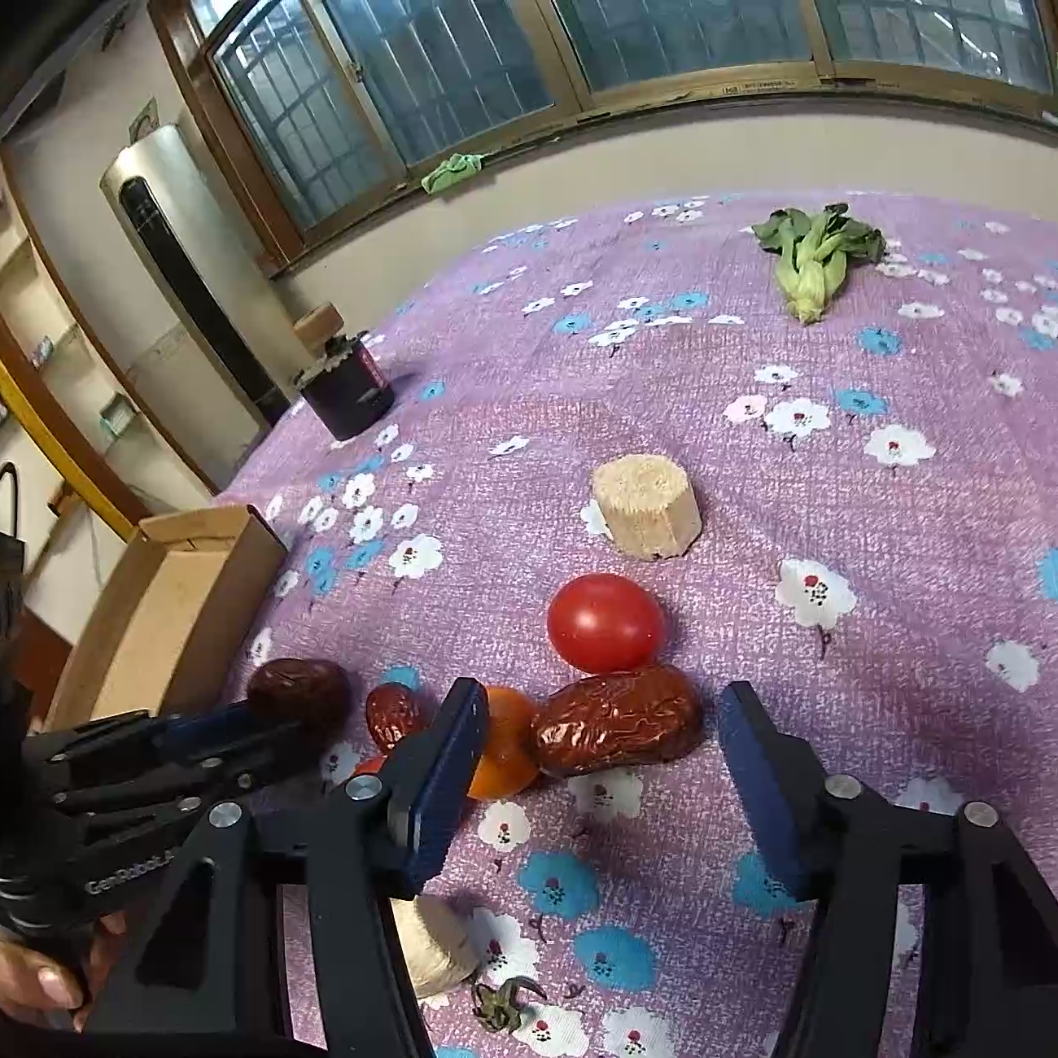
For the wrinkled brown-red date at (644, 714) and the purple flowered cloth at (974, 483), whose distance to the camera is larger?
The purple flowered cloth.
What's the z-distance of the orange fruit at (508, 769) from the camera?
Roughly 12.0 centimetres.
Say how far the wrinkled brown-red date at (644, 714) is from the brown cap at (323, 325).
Roughly 31.7 centimetres.
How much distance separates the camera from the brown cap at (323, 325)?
Roughly 27.1 centimetres.
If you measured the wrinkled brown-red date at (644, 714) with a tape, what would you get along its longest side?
Roughly 4.2 centimetres.
